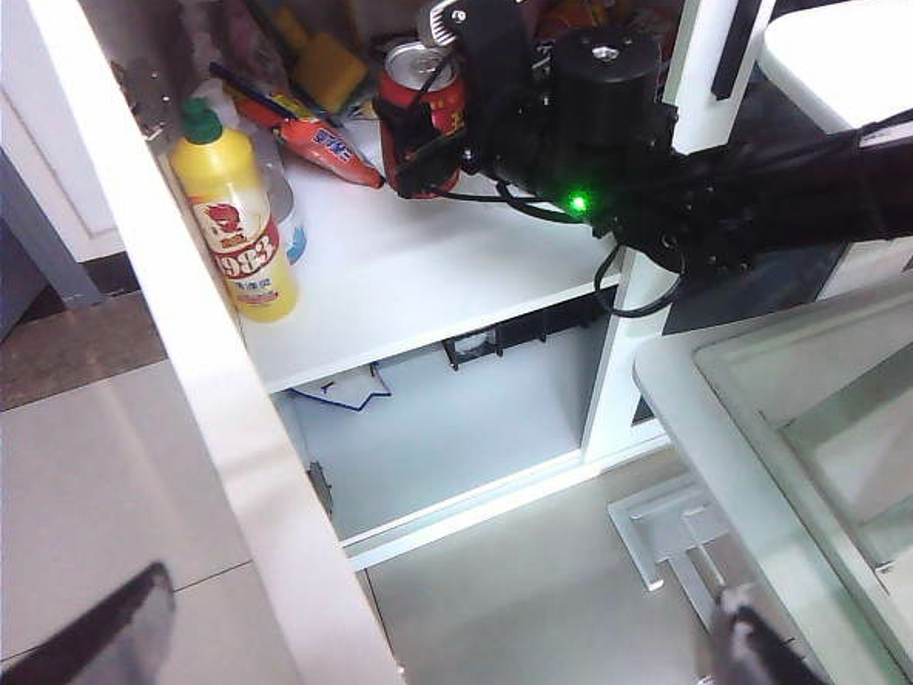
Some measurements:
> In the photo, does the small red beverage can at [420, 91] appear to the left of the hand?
yes
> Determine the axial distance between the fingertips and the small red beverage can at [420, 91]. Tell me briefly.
Still 17.2 inches.
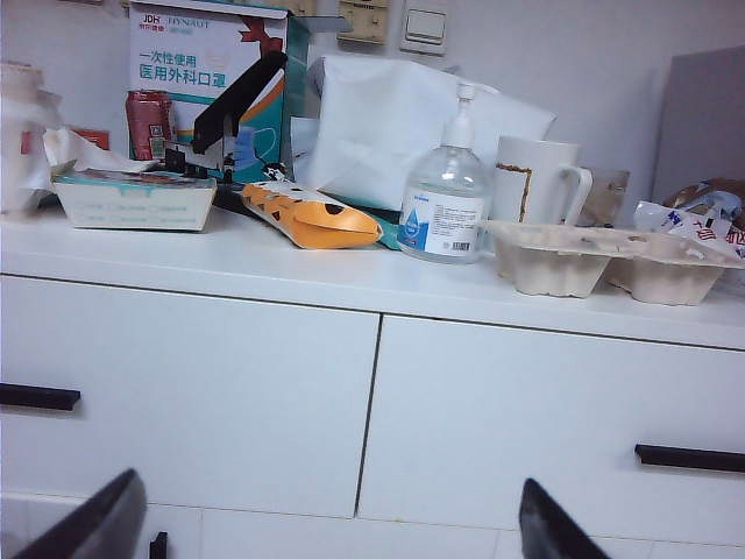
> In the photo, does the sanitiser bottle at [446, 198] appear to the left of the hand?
no
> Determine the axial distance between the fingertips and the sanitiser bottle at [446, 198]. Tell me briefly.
Still 15.5 inches.
